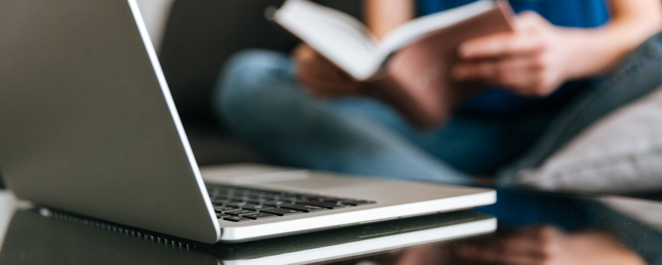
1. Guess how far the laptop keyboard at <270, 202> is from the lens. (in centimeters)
47.6 centimeters
